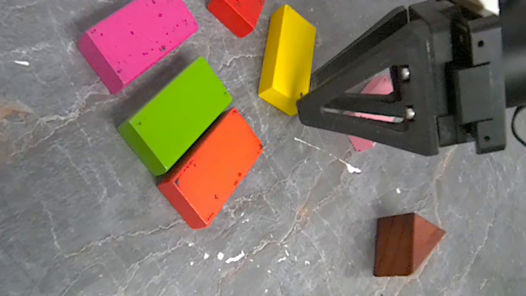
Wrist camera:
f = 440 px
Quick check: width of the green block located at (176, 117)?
29mm
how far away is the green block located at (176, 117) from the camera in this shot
221mm
